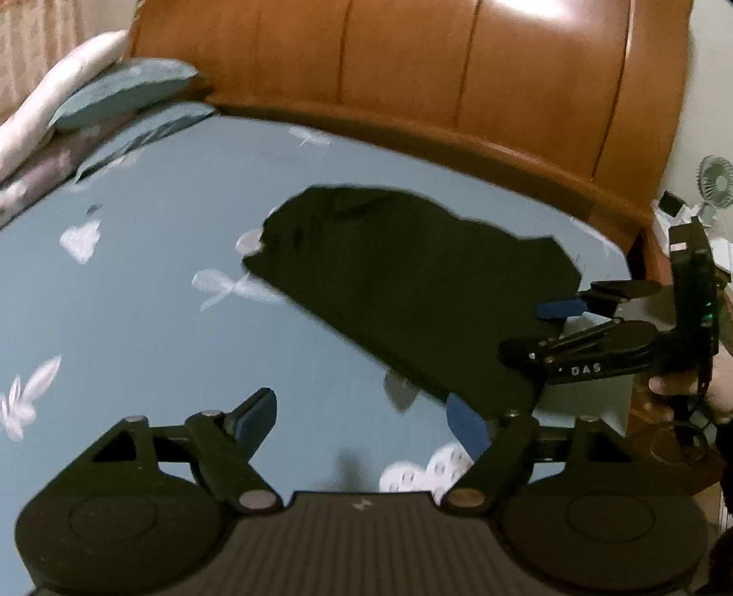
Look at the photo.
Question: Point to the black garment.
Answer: [414, 295]

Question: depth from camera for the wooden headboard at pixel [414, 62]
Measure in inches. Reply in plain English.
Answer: 21.1 in from the camera.

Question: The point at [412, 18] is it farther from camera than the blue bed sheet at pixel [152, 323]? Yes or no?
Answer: Yes.

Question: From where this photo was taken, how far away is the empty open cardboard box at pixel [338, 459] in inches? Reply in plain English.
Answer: I don't see an empty open cardboard box.

